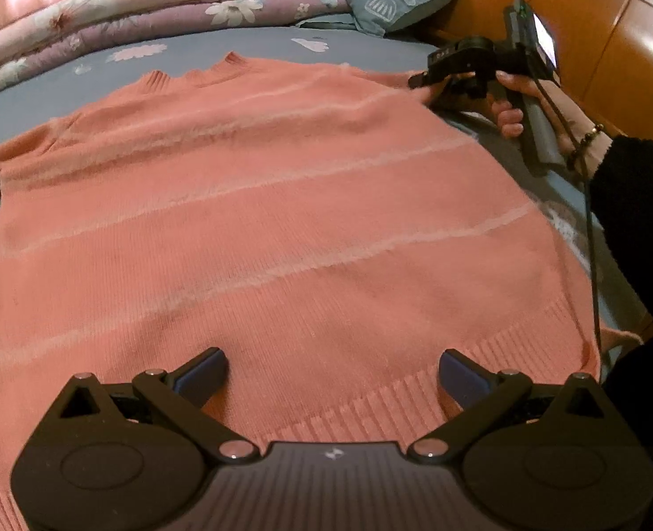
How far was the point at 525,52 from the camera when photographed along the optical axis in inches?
8.86

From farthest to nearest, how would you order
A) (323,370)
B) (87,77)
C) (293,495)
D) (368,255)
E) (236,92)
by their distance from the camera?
1. (87,77)
2. (236,92)
3. (368,255)
4. (323,370)
5. (293,495)

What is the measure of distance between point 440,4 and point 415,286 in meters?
1.039

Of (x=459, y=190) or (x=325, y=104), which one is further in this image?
(x=325, y=104)

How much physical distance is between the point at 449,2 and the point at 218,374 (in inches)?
46.26

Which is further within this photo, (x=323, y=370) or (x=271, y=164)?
(x=271, y=164)

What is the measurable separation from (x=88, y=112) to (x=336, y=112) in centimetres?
27.3

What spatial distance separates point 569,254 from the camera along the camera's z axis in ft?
0.762

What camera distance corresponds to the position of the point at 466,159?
0.969ft

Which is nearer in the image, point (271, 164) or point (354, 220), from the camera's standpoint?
point (354, 220)

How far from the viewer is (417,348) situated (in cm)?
16.3

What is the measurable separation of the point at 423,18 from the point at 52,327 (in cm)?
113.0

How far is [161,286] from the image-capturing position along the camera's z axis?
0.163m

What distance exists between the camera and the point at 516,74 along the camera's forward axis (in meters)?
0.249

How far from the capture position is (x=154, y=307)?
155 mm

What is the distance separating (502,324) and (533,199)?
199mm

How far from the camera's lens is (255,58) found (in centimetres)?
42.5

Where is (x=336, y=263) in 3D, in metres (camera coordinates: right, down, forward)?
(0.005, -0.001, 0.189)

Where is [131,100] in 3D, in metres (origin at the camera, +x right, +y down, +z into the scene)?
(-0.231, -0.195, 0.304)

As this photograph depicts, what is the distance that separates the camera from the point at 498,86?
0.920 feet

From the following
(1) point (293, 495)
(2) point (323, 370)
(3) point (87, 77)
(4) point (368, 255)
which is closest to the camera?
(1) point (293, 495)

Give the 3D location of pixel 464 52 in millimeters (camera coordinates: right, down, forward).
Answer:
(140, -220, 266)

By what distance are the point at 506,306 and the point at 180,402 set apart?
19.3 cm
